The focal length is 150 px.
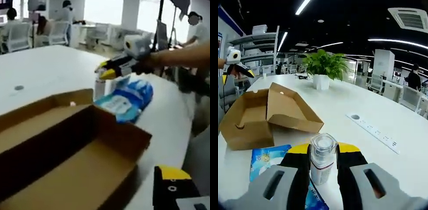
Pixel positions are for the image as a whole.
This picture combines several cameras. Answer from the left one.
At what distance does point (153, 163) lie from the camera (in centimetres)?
33.9

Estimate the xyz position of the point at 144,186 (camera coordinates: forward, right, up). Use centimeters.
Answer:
(28.0, 9.3, -17.2)

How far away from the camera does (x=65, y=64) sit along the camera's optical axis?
2.650ft

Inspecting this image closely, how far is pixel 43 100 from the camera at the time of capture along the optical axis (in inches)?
16.01

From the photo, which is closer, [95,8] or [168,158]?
[168,158]

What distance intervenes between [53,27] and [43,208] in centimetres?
308.1

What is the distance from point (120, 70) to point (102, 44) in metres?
4.542

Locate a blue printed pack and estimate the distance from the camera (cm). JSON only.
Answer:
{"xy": [129, 98], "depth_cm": 50.4}

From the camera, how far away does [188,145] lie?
417 millimetres

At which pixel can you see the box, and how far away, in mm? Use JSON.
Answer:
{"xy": [72, 180], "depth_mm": 265}

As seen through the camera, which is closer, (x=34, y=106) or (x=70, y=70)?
(x=34, y=106)

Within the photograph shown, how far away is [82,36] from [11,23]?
2769 millimetres

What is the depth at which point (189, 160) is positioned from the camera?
0.364 metres

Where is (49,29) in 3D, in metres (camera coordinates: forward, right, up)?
(2.595, -1.061, 1.524)

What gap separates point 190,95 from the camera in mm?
744

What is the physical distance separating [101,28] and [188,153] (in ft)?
14.725

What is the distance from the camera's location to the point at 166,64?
1.516 feet

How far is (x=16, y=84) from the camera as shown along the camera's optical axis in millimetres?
539

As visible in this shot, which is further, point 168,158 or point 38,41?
point 38,41
